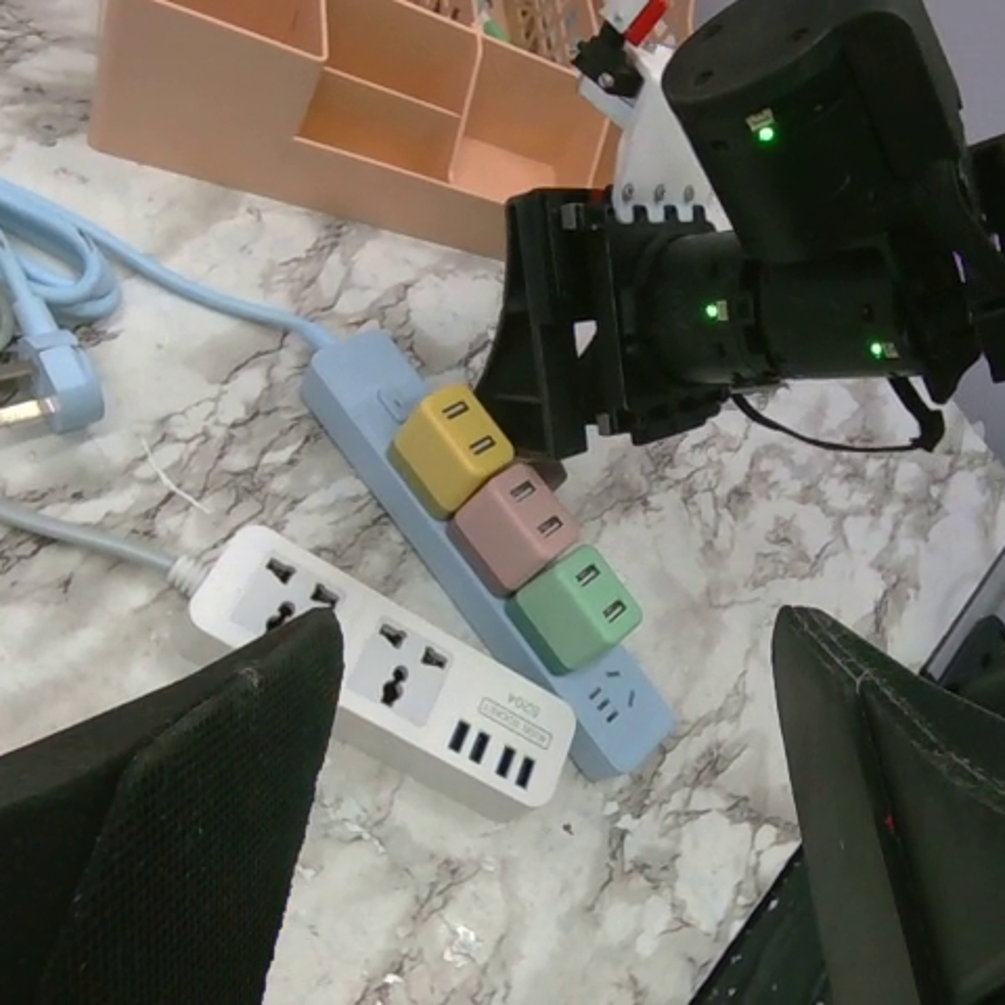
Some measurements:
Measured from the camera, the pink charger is 362 mm away.
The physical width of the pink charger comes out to 47 mm.
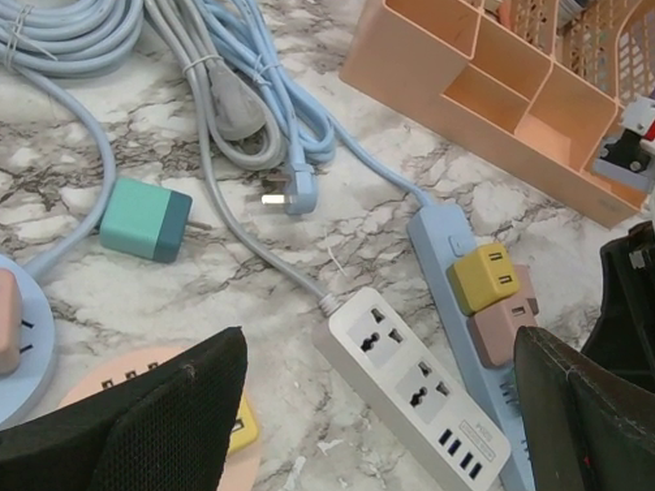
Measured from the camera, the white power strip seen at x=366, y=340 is 380 mm away.
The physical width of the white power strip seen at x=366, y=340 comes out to 54 mm.
